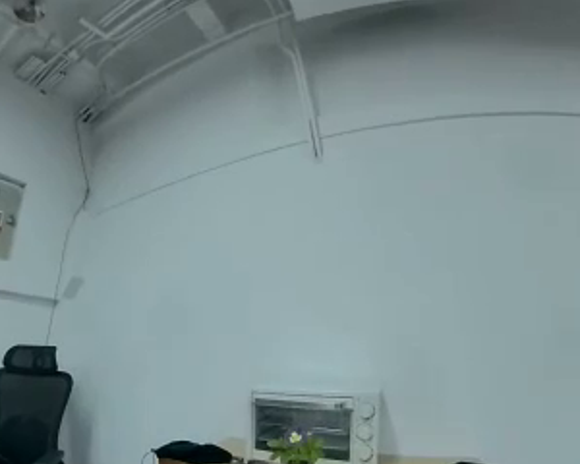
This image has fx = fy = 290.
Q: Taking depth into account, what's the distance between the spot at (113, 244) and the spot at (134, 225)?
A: 20.9cm
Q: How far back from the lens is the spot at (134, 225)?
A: 167.6cm
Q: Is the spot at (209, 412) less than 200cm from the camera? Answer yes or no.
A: yes
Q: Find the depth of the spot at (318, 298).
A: 114.9cm
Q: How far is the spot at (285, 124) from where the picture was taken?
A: 154.9cm
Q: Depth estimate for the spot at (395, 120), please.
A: 135.9cm
